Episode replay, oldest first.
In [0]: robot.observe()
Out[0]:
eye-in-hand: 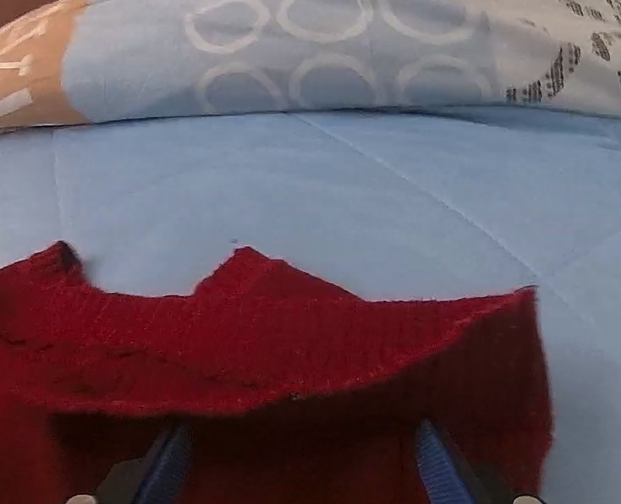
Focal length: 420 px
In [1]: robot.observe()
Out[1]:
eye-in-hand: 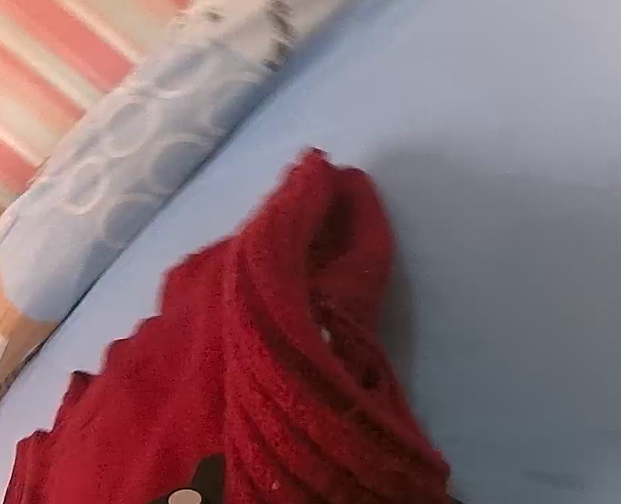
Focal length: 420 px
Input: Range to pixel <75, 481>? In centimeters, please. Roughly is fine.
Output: 22
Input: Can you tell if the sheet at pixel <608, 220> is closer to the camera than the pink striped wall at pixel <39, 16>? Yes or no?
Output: Yes.
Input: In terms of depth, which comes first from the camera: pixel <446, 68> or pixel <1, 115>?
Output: pixel <446, 68>
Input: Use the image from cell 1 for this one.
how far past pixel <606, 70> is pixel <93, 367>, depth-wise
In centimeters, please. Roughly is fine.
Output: 20
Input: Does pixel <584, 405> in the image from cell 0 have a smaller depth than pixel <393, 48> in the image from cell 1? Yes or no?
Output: Yes.
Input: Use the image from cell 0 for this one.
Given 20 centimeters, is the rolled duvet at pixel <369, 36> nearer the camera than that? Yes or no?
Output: No.
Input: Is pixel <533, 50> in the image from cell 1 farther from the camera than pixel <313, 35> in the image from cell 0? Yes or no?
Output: No.
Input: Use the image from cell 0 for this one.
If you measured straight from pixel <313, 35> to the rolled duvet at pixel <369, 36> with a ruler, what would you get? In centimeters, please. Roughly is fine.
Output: 5
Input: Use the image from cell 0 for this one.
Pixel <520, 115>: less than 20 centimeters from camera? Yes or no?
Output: No.
